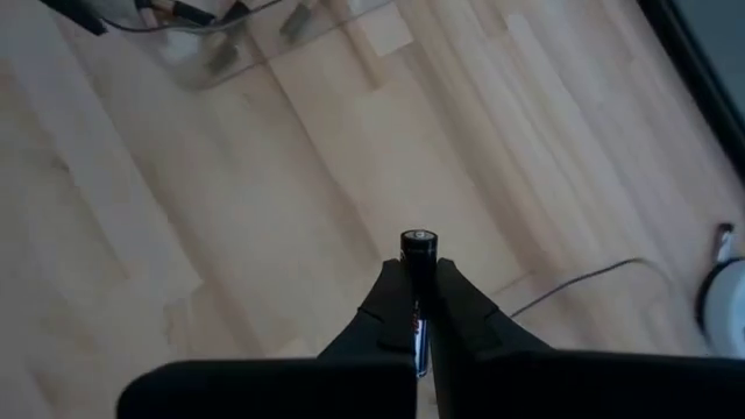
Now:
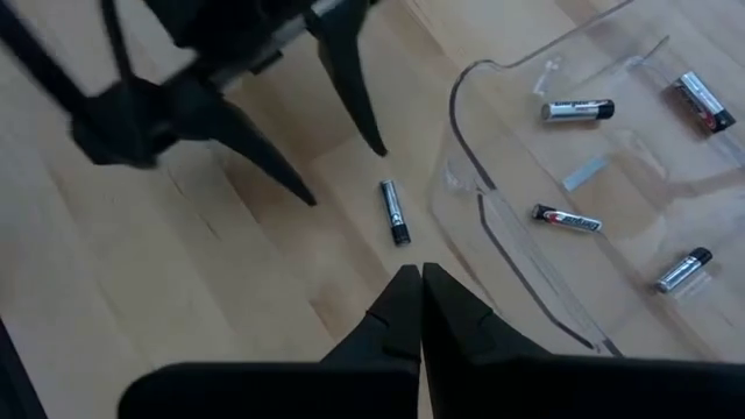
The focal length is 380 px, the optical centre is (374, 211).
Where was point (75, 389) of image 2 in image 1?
out of view
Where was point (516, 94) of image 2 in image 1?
hidden
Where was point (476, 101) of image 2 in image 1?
hidden
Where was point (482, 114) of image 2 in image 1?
hidden
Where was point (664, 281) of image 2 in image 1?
out of view
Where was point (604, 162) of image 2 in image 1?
hidden
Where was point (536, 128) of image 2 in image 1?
hidden
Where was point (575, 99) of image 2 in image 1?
hidden
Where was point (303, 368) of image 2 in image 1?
on the gripper
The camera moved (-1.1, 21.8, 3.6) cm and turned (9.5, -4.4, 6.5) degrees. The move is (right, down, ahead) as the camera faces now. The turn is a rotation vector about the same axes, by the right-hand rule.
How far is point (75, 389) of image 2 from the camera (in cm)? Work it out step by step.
Match in image 1: out of view, so can't triangulate
Depth by eye ≈ 21.1 cm
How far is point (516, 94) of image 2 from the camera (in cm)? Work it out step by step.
Match in image 1: hidden, so can't triangulate
Depth by eye ≈ 28.3 cm
